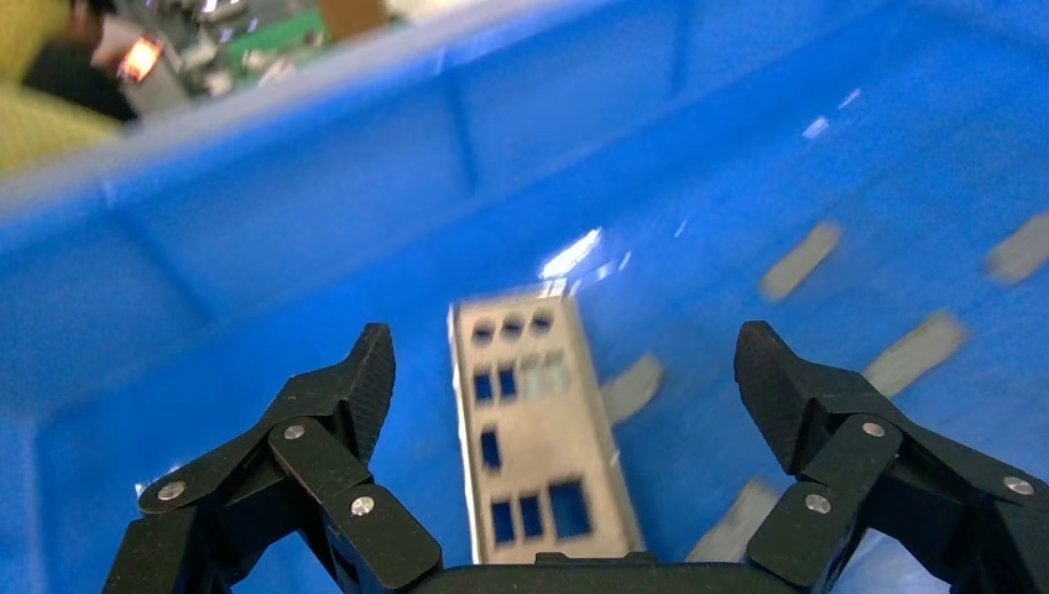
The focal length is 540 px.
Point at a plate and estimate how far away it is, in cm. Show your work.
Location: (535, 434)
Edge pixels: (460, 436), (609, 420)
Size in the image = √((609 − 460)² + (436 − 420)²) = 150 px
Actual size ≈ 4.9 cm
Distance from the camera = focal length × actual size / size in the image = 540 × 4.9 / 150 = 17.6 cm
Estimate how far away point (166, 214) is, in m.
0.18
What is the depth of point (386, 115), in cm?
19.9
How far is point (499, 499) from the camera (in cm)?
16.5
